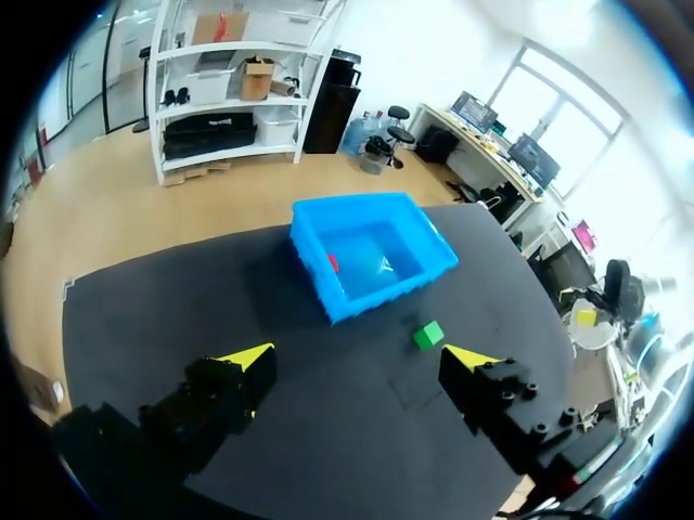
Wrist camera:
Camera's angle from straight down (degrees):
41°
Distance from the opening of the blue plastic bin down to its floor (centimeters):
6.9 centimeters
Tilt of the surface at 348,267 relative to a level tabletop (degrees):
4°
